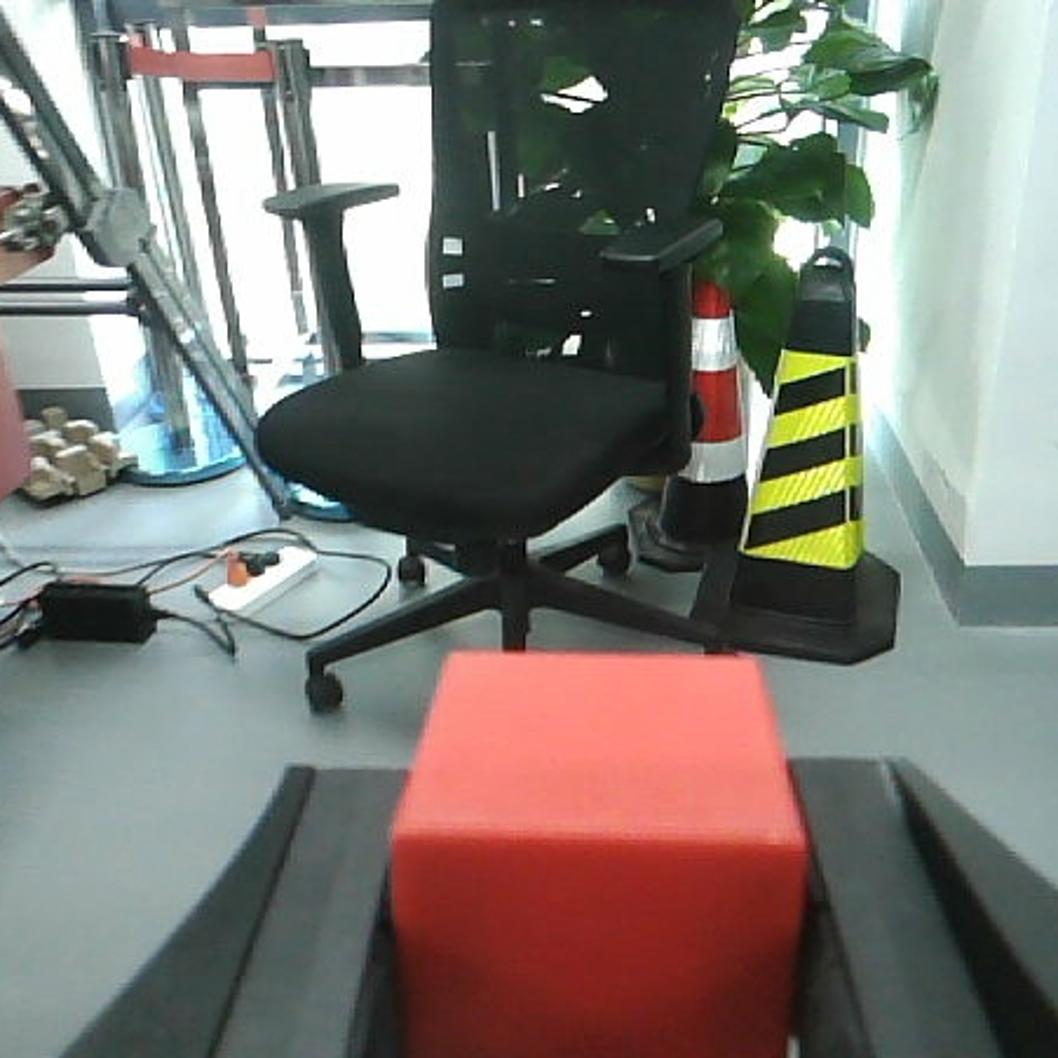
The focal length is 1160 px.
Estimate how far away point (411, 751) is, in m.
1.623
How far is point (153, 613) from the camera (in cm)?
193.4
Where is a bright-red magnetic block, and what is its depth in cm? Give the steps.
Pixel: (601, 850)
Opposite edges: (392, 889), (805, 889)
Size in pixels = 805 - 392 = 413 px
Actual size ≈ 2.9 cm
Distance = focal length * actual size / size in pixels = 1160 * 2.9 / 413 = 8.1 cm
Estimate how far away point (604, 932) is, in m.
0.083
